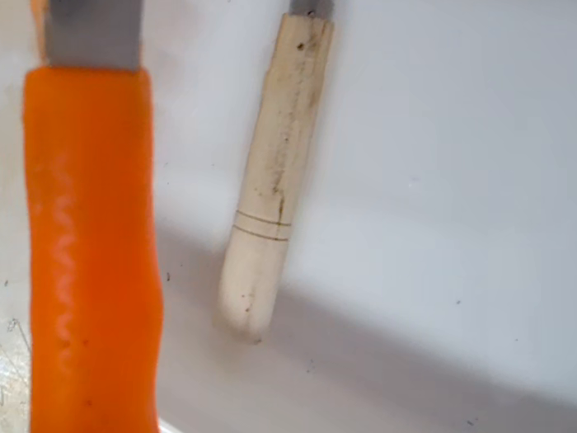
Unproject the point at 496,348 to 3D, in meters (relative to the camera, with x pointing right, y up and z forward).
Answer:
(0.077, -0.048, 0.268)

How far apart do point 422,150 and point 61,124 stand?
0.207 m

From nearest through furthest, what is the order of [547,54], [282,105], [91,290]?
[91,290] → [282,105] → [547,54]

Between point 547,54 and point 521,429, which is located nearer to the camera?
point 547,54

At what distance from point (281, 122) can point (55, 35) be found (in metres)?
0.172

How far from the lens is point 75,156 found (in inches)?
2.60

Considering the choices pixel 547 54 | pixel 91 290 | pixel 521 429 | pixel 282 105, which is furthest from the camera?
pixel 521 429

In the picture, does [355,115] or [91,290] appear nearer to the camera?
[91,290]

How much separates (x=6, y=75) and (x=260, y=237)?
146mm

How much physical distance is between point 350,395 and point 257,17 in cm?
15.9

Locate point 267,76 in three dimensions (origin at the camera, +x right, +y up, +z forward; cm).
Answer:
(-1.0, 5.4, 23.5)

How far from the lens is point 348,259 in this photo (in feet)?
0.858

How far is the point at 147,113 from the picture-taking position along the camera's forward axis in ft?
0.232

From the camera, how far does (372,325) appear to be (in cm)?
26.5

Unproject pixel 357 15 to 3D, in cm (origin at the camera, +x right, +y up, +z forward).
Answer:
(2.6, 7.8, 24.7)

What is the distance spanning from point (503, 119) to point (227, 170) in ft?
0.354

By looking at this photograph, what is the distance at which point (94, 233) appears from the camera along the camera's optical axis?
69 mm

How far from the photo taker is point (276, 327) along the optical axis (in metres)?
0.264

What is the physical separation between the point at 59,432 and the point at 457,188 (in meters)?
0.212

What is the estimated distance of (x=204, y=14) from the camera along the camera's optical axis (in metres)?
0.244

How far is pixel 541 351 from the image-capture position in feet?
0.882

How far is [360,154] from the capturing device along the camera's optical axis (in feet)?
0.838
